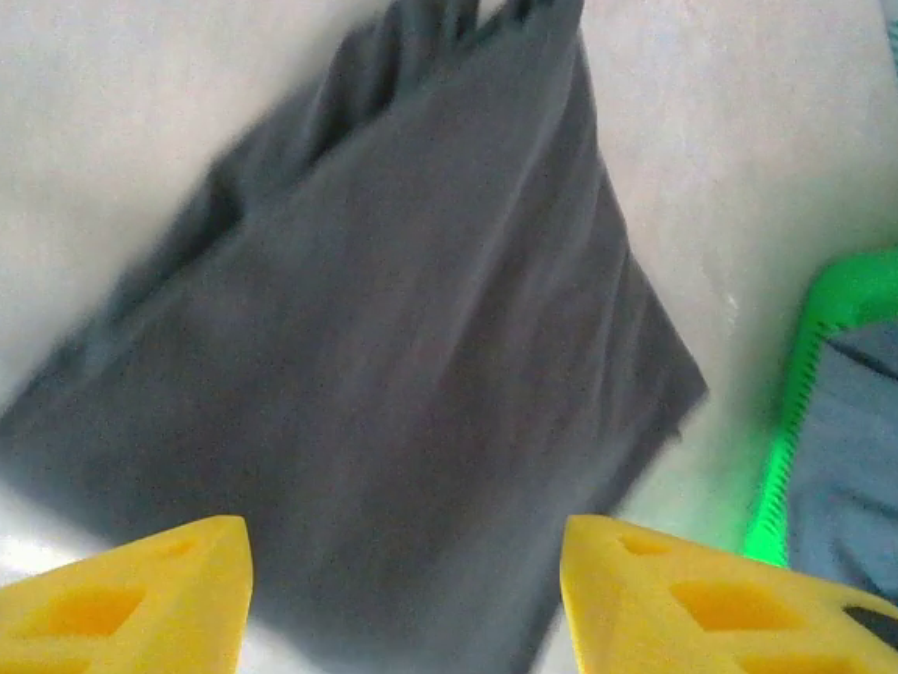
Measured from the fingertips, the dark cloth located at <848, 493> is 14.0 inches away.
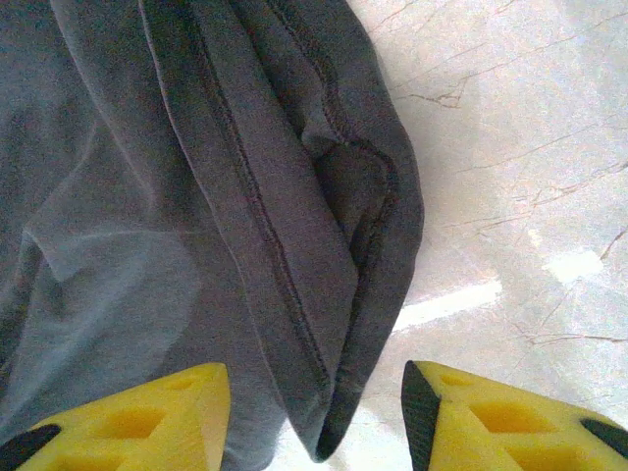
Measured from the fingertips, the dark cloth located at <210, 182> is 3.3 inches away.
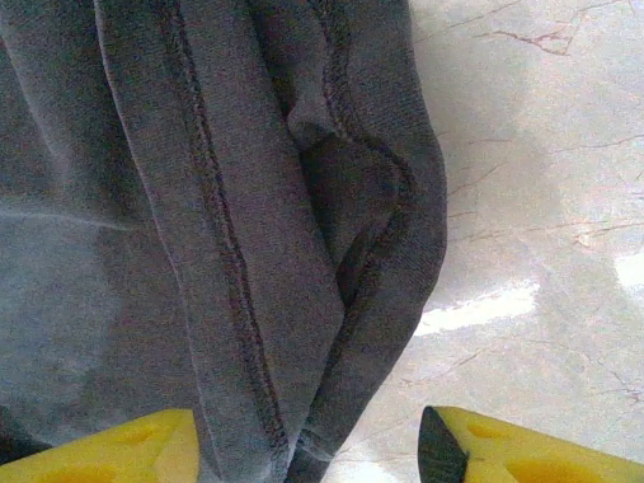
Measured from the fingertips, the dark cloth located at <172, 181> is 3.0 inches away.
